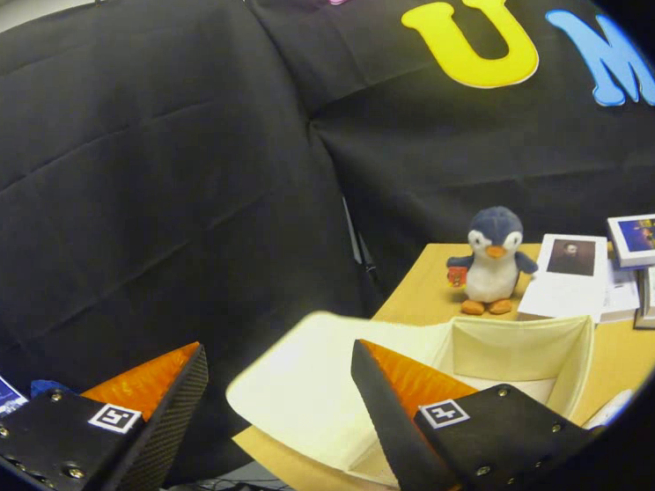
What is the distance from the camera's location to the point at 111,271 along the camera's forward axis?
20.81 inches

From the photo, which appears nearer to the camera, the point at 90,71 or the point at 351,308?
the point at 90,71

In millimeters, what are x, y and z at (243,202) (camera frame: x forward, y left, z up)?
(770, 231, 136)

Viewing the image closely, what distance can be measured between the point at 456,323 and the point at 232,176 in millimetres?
672

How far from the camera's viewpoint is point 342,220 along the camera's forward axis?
103.2cm

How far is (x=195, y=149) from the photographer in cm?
65.4

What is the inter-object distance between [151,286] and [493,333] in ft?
2.288

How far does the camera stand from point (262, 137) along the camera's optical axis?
791 millimetres

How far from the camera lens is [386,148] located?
2.892 feet

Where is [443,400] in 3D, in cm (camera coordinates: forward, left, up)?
(8.4, -4.4, -6.3)

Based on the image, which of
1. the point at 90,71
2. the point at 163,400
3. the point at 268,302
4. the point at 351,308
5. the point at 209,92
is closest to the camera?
the point at 163,400

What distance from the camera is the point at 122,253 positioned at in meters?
0.547

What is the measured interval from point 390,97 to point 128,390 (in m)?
0.934

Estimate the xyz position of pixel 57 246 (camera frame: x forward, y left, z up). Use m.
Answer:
(0.428, 0.583, -0.011)

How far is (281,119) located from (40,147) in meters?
0.710

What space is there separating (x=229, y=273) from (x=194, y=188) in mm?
281

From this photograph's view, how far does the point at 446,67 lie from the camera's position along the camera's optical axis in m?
0.591

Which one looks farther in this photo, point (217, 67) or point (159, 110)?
point (217, 67)

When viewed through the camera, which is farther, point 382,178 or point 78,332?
point 382,178

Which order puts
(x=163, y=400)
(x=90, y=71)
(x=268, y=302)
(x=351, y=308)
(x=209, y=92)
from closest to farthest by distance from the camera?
(x=163, y=400)
(x=90, y=71)
(x=209, y=92)
(x=268, y=302)
(x=351, y=308)

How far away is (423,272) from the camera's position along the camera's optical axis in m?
0.752

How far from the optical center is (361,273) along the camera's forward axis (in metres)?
1.107

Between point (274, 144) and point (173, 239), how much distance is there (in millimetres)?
444
